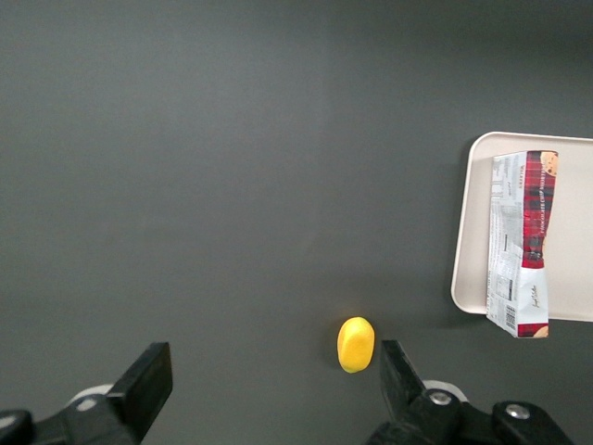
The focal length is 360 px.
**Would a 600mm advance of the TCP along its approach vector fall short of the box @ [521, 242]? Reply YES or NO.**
NO

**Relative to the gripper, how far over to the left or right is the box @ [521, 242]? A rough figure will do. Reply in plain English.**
Just about 297mm to the right.

